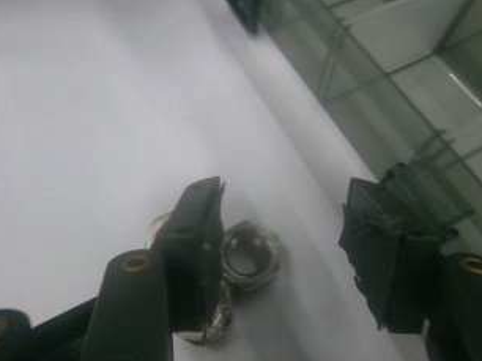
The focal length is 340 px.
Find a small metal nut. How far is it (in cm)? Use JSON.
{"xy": [251, 254], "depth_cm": 12.1}
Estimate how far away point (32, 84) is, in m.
0.157
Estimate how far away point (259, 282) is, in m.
0.117
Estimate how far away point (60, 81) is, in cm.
15.7
